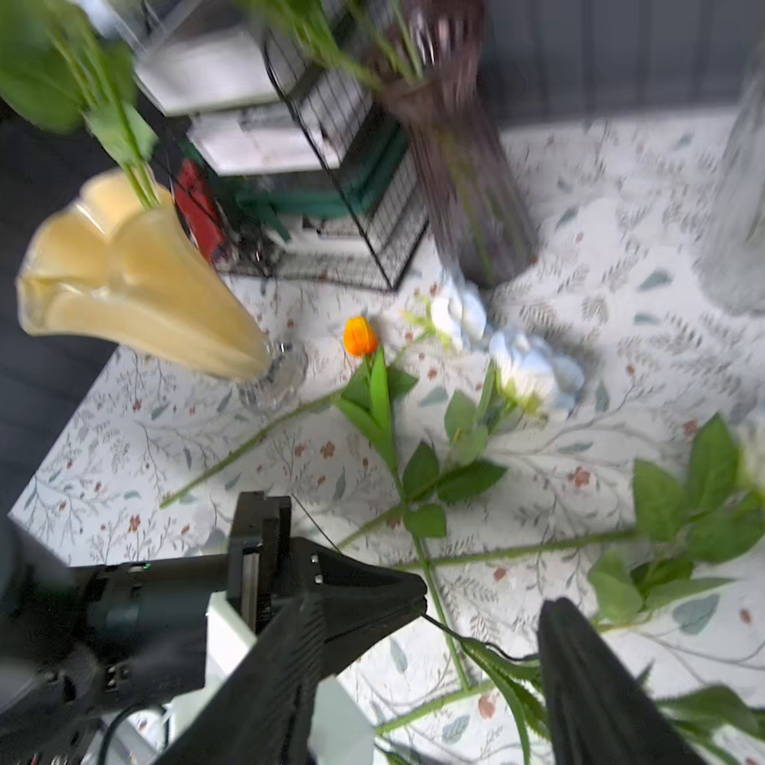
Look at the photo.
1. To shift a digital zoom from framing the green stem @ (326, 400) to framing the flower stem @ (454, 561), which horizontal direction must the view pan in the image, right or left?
Right
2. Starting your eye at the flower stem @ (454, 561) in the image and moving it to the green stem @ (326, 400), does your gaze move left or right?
Left
